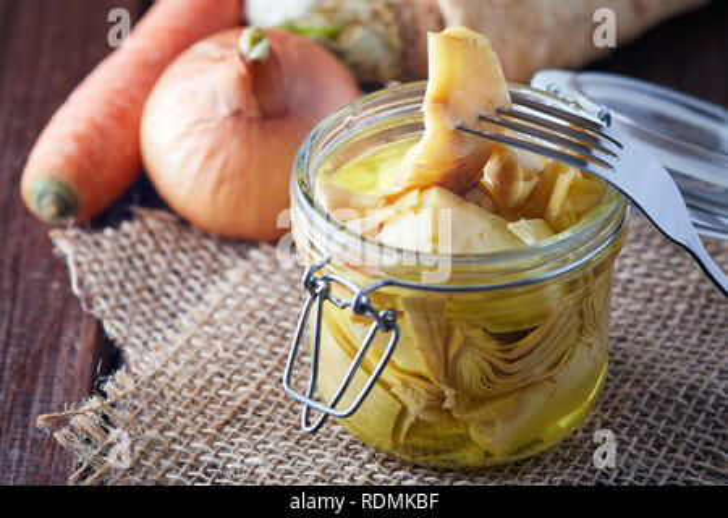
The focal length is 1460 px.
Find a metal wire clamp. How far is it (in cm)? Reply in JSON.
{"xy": [358, 308], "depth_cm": 37.2}
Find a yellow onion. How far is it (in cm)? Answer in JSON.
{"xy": [238, 127], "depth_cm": 52.7}
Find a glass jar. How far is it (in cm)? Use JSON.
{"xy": [447, 316], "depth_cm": 38.0}
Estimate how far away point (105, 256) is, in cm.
51.9
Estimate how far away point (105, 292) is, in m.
0.502
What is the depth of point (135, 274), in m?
0.510
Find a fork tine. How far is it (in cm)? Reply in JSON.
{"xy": [539, 149], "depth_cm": 38.0}
